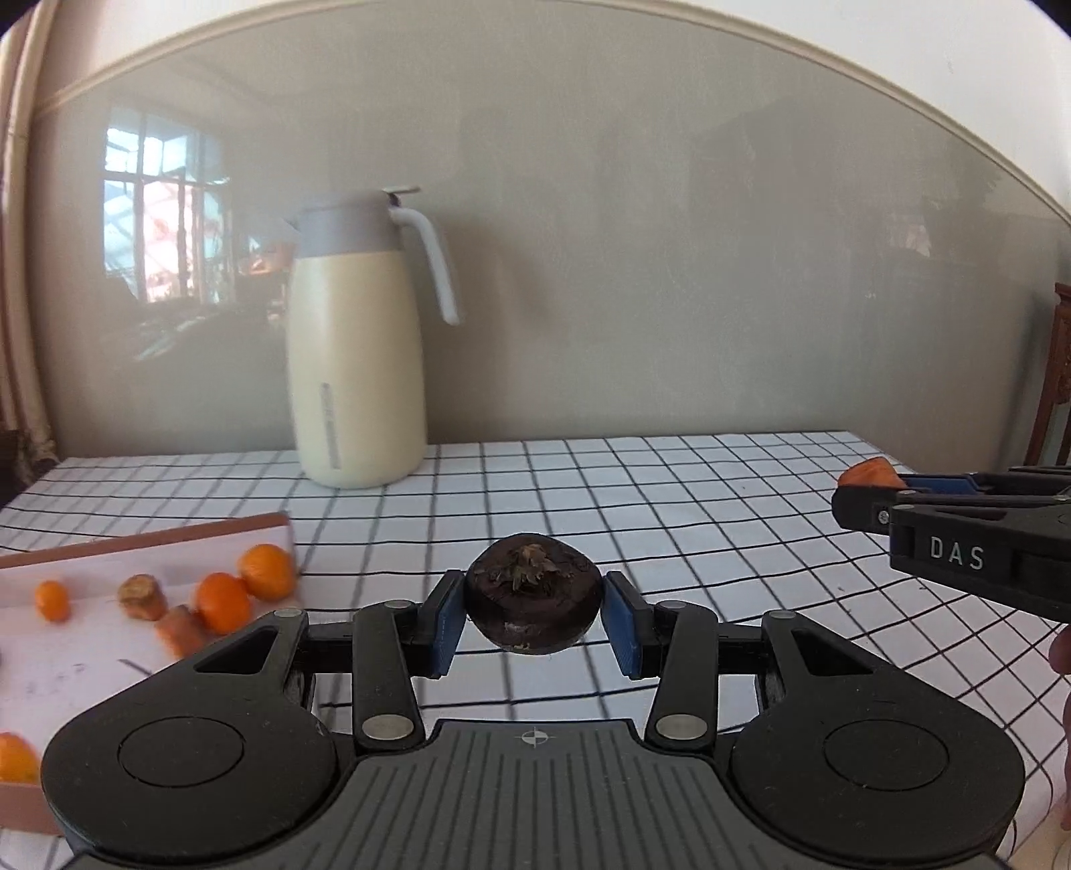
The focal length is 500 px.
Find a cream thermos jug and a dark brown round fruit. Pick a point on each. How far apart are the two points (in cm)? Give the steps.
Cream thermos jug: at (355, 355), depth ≈ 40.7 cm
Dark brown round fruit: at (534, 593), depth ≈ 13.5 cm
Gap across the image ≈ 20.2 cm
Depth gap = 40.7 − 13.5 = 27.2 cm
Straight-line distance = √(gap across the image² + depth gap²) = √(20.2² + 27.2²) = 33.9 cm
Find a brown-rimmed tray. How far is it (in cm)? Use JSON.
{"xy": [154, 539], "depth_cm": 27.7}
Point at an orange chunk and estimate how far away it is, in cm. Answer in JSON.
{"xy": [871, 474], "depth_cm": 17.7}
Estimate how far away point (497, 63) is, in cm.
43.0
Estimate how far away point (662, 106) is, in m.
0.469
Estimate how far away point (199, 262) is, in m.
0.469
